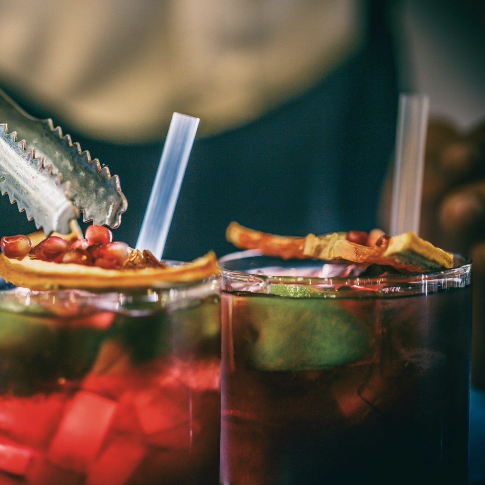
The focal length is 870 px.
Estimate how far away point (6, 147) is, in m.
0.24
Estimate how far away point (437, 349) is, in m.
0.27
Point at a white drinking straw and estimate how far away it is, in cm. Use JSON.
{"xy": [167, 184], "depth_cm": 27.3}
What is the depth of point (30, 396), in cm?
23.7
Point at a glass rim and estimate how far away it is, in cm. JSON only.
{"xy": [83, 294], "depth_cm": 23.7}
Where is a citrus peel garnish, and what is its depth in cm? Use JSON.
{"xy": [345, 250], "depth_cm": 27.9}
